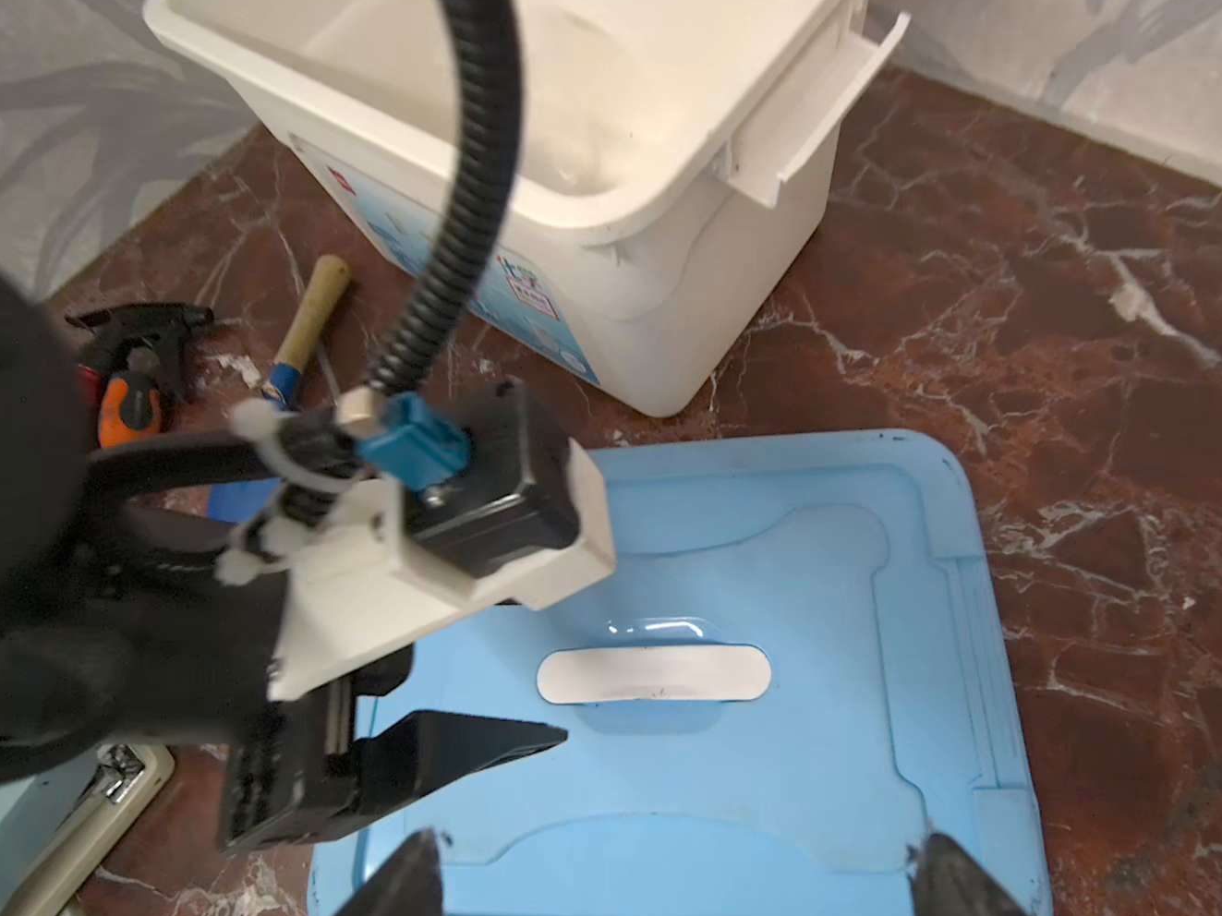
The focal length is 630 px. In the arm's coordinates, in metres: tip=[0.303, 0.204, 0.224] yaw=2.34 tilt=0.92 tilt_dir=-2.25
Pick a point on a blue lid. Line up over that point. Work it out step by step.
Blue lid: pixel (683, 855)
Where the gripper would land: (738, 833)
Error right in the image ≈ -0.025 m
Error up in the image ≈ -0.008 m
Image right, in the arm's axes = (cos(yaw), sin(yaw)) = (cos(2.34), sin(2.34)) = (-0.696, 0.718)
Image up, in the arm's axes = (-sin(yaw), cos(yaw)) = (-0.718, -0.696)
Move = error right × image right + error up × image up = -0.025 × (-0.696, 0.718) + (-0.008) × (-0.718, -0.696) = (0.023, -0.012) m
New position = tip + move = (0.303, 0.204) + (0.023, -0.012) = (0.326, 0.192) m
Distance to move = √(0.023² + (-0.012)²) = 0.026 m
Lined up already (within 0.02 m)? 0.026 ≥ 0.02, so no
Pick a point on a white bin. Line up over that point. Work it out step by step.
White bin: pixel (701, 58)
Where the gripper would land: (738, 833)
Error right in the image ≈ 0.004 m
Error up in the image ≈ 0.405 m
Image right, in the arm's axes = (cos(yaw), sin(yaw)) = (cos(2.34), sin(2.34)) = (-0.696, 0.718)
Image up, in the arm's axes = (-sin(yaw), cos(yaw)) = (-0.718, -0.696)
Move = error right × image right + error up × image up = 0.004 × (-0.696, 0.718) + 0.405 × (-0.718, -0.696) = (-0.294, -0.279) m
New position = tip + move = (0.303, 0.204) + (-0.294, -0.279) = (0.009, -0.075) m
Distance to move = √((-0.294)² + (-0.279)²) = 0.405 m
Lined up already (within 0.02 m)? 0.405 ≥ 0.02, so no
